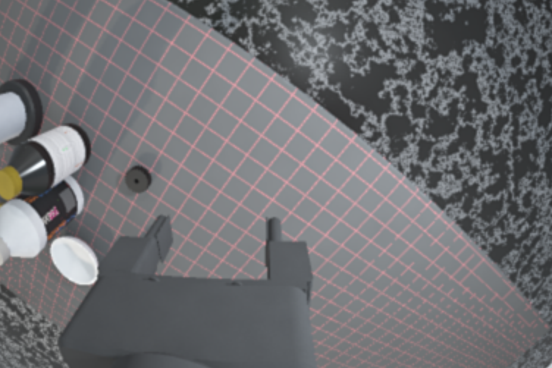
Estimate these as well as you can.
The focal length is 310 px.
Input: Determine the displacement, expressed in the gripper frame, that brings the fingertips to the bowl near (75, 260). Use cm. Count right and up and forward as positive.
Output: [-26.7, -16.8, 18.2]
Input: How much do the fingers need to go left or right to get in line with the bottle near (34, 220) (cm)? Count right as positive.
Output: -22.4
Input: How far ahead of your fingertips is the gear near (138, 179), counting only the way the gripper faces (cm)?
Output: 16.8
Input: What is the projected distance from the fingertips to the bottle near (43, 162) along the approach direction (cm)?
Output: 8.9
